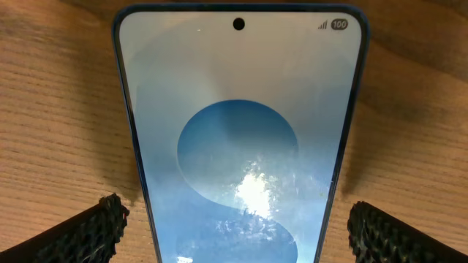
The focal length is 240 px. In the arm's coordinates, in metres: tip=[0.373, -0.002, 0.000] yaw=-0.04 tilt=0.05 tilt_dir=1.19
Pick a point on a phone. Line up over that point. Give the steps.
Phone: at (241, 71)
Where the gripper would land: (233, 211)
Error right in the picture ≈ 0.002 m
Error up in the picture ≈ 0.056 m
Picture right, in the arm's axes = (cos(yaw), sin(yaw)) = (cos(-0.04), sin(-0.04)) = (0.999, -0.040)
Picture up, in the arm's axes = (-sin(yaw), cos(yaw)) = (0.040, 0.999)
Move = error right × picture right + error up × picture up = 0.002 × (0.999, -0.040) + 0.056 × (0.040, 0.999) = (0.004, 0.056) m
New position = tip + move = (0.373, -0.002) + (0.004, 0.056) = (0.377, 0.054) m
Distance to move = √(0.004² + 0.056²) = 0.056 m
Already lined up (within 0.02 m)? 0.056 ≥ 0.02, so no
